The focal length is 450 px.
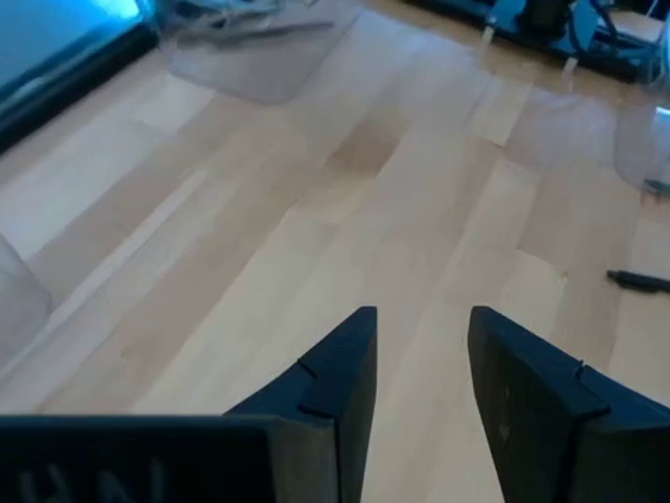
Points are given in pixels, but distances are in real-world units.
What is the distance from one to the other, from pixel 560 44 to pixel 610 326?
36.6 cm

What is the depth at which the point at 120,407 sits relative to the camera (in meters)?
0.301

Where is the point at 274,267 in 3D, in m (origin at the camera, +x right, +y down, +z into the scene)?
(-0.046, 0.013, 0.361)

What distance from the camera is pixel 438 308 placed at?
0.343 meters

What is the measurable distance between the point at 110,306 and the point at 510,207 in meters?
0.336

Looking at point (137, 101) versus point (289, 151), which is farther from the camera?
point (137, 101)

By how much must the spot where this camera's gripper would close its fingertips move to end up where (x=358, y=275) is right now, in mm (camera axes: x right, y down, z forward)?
(-3, -1, 251)

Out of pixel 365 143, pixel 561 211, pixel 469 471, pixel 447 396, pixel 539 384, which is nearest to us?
pixel 539 384

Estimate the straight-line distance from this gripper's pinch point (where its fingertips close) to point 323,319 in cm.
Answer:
23.3

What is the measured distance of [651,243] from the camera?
1.254ft

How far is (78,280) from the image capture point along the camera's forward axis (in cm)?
35.2

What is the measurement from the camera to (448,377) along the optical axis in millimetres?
313

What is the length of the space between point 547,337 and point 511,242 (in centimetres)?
8.9

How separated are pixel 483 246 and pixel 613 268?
11.5 cm

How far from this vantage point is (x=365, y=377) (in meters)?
0.083

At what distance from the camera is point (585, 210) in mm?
402

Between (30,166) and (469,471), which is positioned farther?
(30,166)

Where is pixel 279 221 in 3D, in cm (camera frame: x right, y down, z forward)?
(-4.5, -2.5, 38.7)

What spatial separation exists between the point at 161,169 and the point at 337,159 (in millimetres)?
156

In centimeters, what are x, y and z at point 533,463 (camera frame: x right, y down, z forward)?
(3.1, 3.3, 6.6)

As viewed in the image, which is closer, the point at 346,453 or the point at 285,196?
the point at 346,453

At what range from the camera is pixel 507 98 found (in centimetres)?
49.0

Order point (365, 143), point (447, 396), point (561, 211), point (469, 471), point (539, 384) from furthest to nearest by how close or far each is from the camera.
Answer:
point (365, 143)
point (561, 211)
point (447, 396)
point (469, 471)
point (539, 384)

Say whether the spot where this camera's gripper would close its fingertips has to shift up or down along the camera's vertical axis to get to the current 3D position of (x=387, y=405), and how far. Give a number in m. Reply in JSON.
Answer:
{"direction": "down", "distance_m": 0.084}

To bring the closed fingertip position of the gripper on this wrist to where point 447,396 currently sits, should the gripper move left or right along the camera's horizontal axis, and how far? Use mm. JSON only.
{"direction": "right", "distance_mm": 56}

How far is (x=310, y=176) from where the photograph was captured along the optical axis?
41.5 cm

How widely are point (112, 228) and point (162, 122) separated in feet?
0.415
